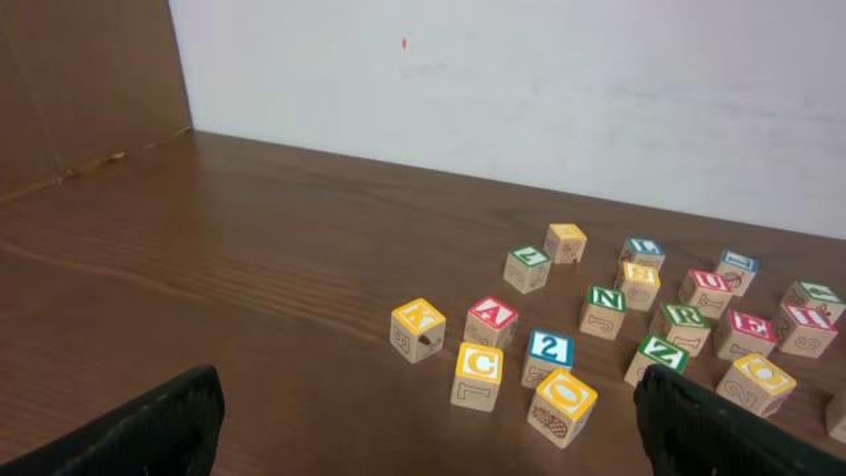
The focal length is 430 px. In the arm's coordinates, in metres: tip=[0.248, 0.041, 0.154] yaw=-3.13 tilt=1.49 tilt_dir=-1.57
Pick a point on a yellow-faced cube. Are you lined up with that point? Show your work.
Yellow-faced cube: pixel (565, 243)
Going straight down, the gripper lands: below the image
Error right in the image ≈ 0.154 m
Error up in the image ≈ 0.304 m
Image right, in the arm's axes = (cos(yaw), sin(yaw)) = (cos(-3.13), sin(-3.13)) = (-1.000, -0.012)
Image up, in the arm's axes = (-sin(yaw), cos(yaw)) = (0.012, -1.000)
Move = error right × image right + error up × image up = 0.154 × (-1.000, -0.012) + 0.304 × (0.012, -1.000) = (-0.150, -0.306) m
New position = tip + move = (0.248, 0.041) + (-0.150, -0.306) = (0.098, -0.265) m
Distance to move = √((-0.150)² + (-0.306)²) = 0.341 m
Lined up (within 0.02 m)? 0.341 ≥ 0.02, so no
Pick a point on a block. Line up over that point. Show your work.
Block: pixel (565, 397)
Going straight down, the gripper lands: below the image
Error right in the image ≈ 0.099 m
Error up in the image ≈ 0.112 m
Image right, in the arm's axes = (cos(yaw), sin(yaw)) = (cos(-3.13), sin(-3.13)) = (-1.000, -0.012)
Image up, in the arm's axes = (-sin(yaw), cos(yaw)) = (0.012, -1.000)
Move = error right × image right + error up × image up = 0.099 × (-1.000, -0.012) + 0.112 × (0.012, -1.000) = (-0.098, -0.113) m
New position = tip + move = (0.248, 0.041) + (-0.098, -0.113) = (0.150, -0.072) m
Distance to move = √((-0.098)² + (-0.113)²) = 0.150 m
Lined up to begin with (within 0.02 m)? 0.150 ≥ 0.02, so no
